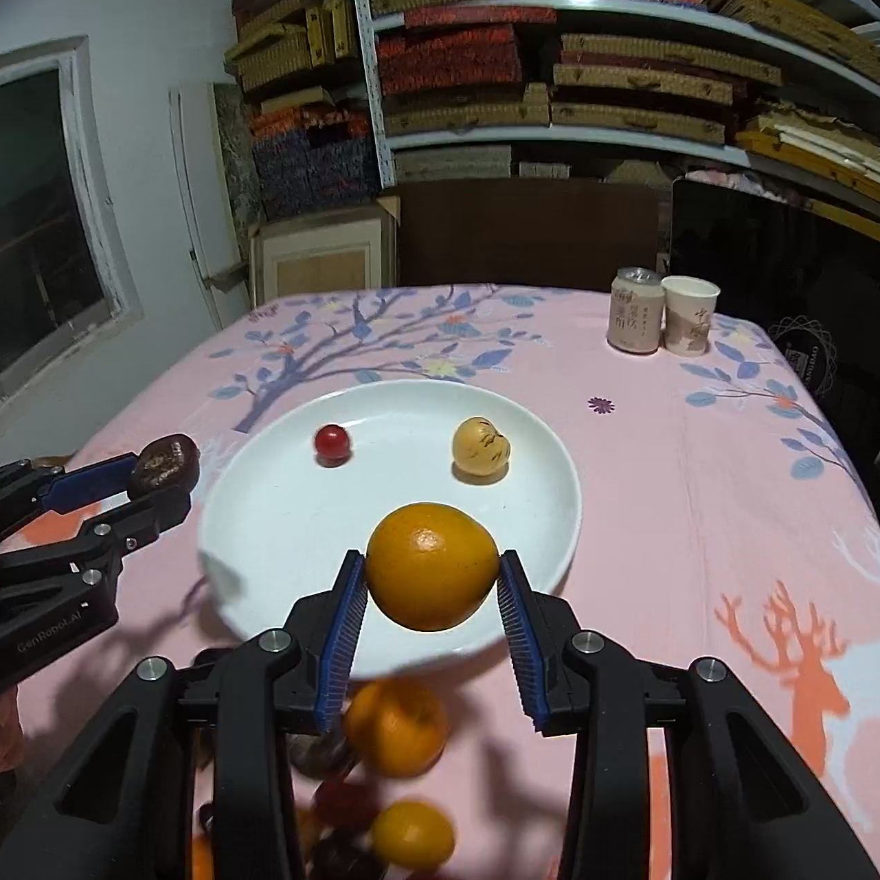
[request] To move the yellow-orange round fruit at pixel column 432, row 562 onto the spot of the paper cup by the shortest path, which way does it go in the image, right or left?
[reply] Right
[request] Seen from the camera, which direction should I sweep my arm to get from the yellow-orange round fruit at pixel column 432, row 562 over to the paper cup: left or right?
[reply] Right
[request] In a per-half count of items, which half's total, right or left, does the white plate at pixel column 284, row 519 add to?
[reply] Left
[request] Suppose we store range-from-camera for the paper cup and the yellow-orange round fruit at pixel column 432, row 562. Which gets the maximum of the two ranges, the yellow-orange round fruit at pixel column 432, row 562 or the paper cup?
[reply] The paper cup
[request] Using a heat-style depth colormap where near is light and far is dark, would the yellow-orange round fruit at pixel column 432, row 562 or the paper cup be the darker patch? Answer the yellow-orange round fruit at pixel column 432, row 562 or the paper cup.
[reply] The paper cup
